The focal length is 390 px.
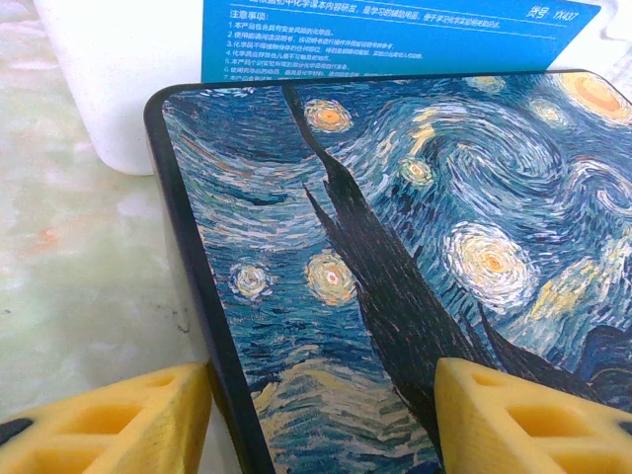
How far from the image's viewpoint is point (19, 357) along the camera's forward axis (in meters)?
0.146

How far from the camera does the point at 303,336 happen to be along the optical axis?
0.092 metres

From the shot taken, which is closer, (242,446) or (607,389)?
(242,446)

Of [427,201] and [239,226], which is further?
[427,201]

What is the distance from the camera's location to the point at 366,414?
3.42 inches

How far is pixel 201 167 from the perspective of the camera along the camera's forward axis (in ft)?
0.367

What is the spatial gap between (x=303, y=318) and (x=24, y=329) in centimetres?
12.6

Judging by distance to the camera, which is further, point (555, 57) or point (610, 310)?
point (555, 57)

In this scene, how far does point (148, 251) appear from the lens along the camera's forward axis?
18.1 cm

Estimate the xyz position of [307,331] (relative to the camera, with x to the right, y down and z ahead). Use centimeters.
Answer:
(-0.2, 2.3, 9.3)

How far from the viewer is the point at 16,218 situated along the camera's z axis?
6.82 inches

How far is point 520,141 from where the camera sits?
0.157 metres

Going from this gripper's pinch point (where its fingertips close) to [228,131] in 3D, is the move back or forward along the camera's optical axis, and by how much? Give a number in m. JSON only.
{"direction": "forward", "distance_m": 0.027}

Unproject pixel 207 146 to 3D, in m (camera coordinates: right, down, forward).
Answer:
(-0.033, -0.027, 0.117)

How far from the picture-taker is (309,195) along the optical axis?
11.5 cm

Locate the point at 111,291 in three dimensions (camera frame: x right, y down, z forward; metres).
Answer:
(-0.089, 0.024, 0.167)

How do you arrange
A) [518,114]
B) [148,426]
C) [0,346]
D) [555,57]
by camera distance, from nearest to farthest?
[148,426] < [0,346] < [518,114] < [555,57]

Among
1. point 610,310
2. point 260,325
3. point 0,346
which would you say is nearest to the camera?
point 260,325

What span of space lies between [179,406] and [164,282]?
0.354ft

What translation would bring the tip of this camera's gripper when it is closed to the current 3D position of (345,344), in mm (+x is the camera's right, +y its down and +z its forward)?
(6, -4, -1)

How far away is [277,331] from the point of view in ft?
0.300

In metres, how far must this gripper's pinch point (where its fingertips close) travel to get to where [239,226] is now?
0.040

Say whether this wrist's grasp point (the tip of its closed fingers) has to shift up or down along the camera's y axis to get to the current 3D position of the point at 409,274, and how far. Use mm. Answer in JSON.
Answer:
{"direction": "up", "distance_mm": 19}

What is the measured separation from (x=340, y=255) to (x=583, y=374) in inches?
2.92

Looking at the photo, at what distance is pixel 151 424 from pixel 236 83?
11.1 cm

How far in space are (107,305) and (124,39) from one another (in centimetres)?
10.5

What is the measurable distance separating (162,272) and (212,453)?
8.0 cm
